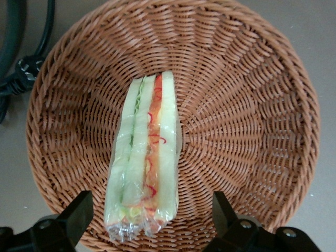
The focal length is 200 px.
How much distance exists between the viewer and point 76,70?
0.213 metres

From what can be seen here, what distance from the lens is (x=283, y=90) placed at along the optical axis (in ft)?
0.682

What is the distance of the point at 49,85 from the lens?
0.654ft

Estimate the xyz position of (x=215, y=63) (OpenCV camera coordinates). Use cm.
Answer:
(5.3, -7.4, 23.2)

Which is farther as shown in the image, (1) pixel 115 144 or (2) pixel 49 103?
(2) pixel 49 103

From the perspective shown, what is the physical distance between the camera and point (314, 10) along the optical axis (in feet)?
0.777

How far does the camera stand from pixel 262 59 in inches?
8.05

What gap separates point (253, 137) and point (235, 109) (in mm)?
41

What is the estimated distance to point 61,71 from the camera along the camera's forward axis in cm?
20.2

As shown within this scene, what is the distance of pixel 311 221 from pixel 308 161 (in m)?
0.131

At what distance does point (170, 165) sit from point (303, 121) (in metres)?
0.145

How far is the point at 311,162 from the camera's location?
0.663 feet

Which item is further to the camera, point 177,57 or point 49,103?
point 177,57

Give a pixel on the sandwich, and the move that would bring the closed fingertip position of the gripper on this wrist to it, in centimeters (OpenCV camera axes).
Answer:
[146, 157], offset (-0.6, -3.0, -0.7)

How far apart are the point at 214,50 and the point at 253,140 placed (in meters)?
0.116

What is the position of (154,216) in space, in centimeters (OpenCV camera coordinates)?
(-1.0, 5.9, 13.6)

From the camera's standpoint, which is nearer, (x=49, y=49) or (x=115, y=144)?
(x=115, y=144)

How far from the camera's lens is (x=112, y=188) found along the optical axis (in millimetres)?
145
